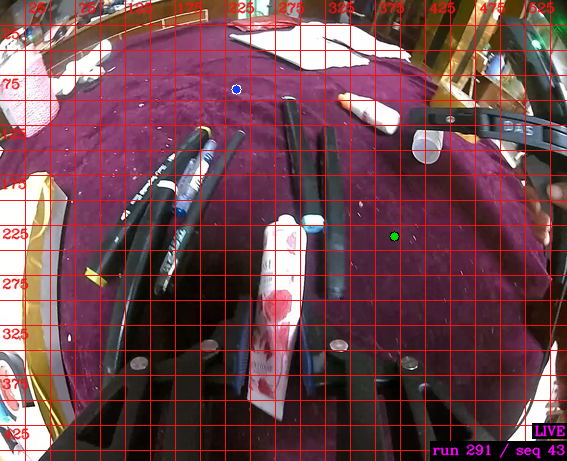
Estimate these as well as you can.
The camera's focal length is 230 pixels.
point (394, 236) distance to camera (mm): 160
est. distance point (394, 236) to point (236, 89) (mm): 222
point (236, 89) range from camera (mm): 227
